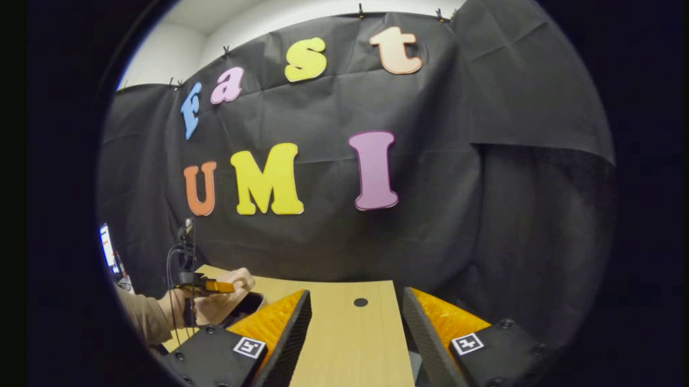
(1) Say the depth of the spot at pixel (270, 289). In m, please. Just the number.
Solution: 0.897
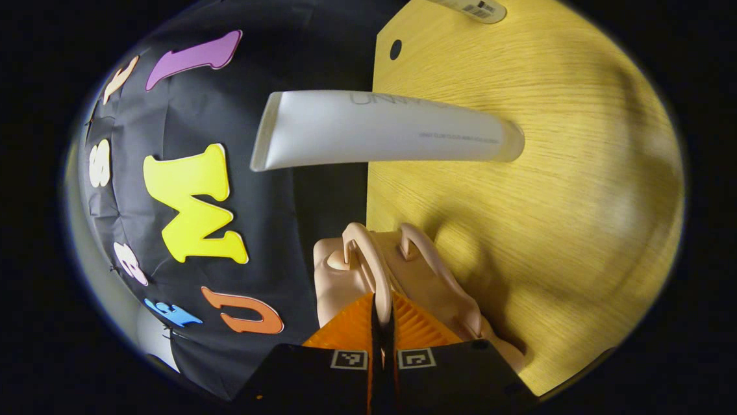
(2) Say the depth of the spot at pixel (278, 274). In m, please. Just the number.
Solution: 0.499
